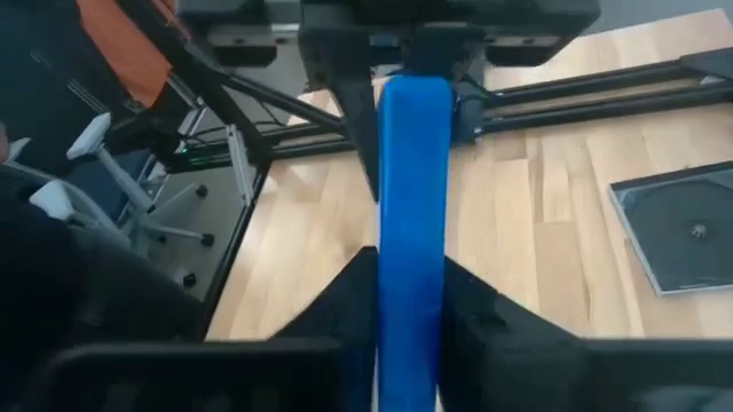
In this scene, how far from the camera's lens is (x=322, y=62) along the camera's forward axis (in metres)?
0.163

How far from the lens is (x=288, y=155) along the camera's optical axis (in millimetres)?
724

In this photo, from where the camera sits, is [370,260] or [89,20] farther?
[89,20]

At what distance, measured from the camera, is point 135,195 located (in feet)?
5.473

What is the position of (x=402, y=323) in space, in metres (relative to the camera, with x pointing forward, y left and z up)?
(0.080, -0.008, -0.026)

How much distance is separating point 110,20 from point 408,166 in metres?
2.482

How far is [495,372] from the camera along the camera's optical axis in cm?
5.6

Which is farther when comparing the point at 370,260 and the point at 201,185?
the point at 201,185

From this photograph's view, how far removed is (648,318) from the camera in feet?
1.206

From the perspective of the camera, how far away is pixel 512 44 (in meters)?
0.176

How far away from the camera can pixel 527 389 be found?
0.154 ft

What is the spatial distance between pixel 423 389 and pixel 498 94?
0.590 meters

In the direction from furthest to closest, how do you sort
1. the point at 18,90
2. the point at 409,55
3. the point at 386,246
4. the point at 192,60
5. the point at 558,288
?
the point at 18,90, the point at 192,60, the point at 558,288, the point at 409,55, the point at 386,246

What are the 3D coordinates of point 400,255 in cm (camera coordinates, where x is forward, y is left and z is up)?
(7.8, -0.7, -1.1)

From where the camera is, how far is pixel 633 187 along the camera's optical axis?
44.6cm

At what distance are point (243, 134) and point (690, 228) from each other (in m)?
0.670

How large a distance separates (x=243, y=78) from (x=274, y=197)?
0.212 m

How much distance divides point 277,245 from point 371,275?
55.4cm

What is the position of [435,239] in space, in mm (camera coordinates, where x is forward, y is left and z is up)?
(78, -15, -8)

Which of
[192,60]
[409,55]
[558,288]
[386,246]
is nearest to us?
[386,246]

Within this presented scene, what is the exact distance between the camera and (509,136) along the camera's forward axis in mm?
564

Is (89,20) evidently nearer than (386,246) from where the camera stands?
No
